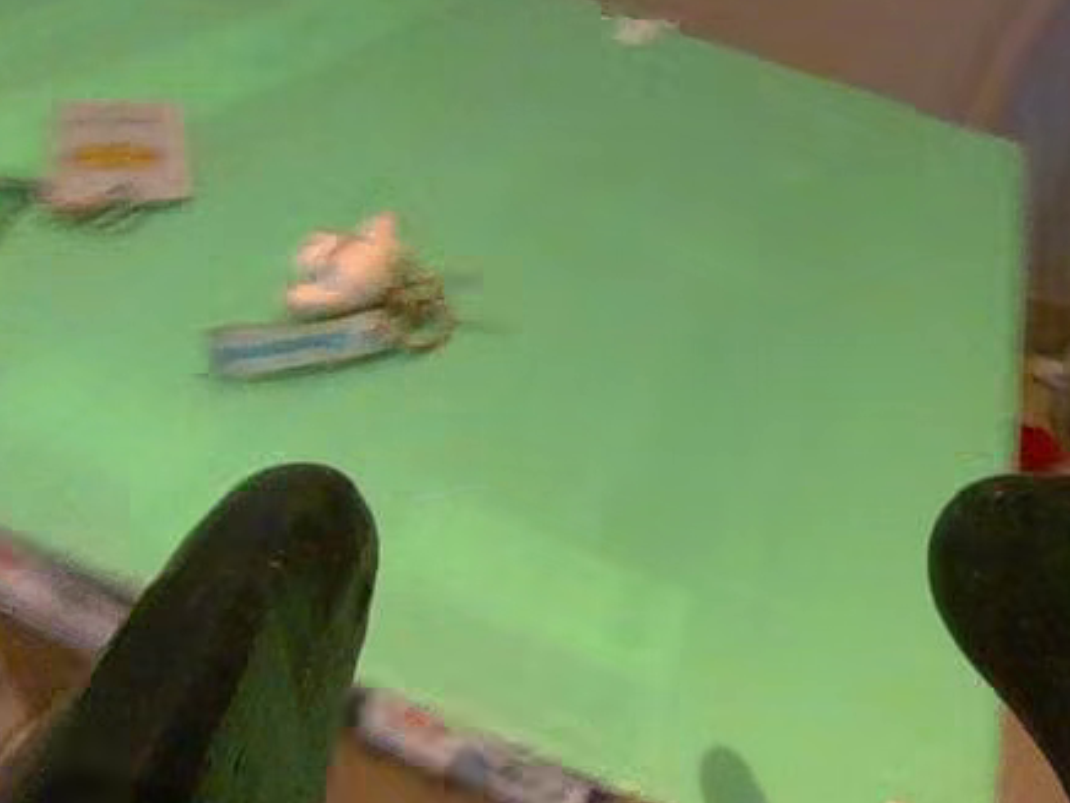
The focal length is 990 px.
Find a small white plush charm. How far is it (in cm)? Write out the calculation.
Position in the image: (347, 273)
Edge pixels: (299, 280), (401, 254)
Span in pixels = √((401 - 299)² + (280 - 254)²) = 105 px
True span ≈ 4.0 cm
Distance = focal length · true span / span in pixels = 990 · 4.0 / 105 = 37.7 cm
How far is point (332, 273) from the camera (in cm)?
36.9
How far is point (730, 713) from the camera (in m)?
0.310
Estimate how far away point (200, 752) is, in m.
0.062
